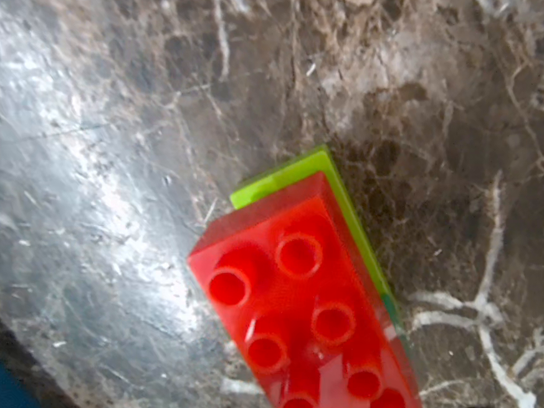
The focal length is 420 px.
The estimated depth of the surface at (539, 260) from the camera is 13.1 centimetres.
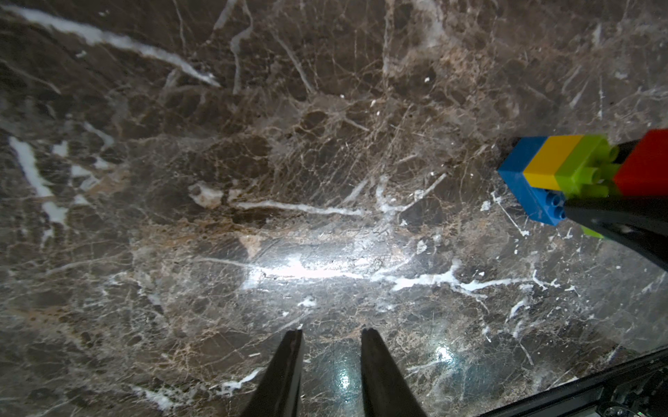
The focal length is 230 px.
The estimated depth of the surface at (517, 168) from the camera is 17.1 centimetres.
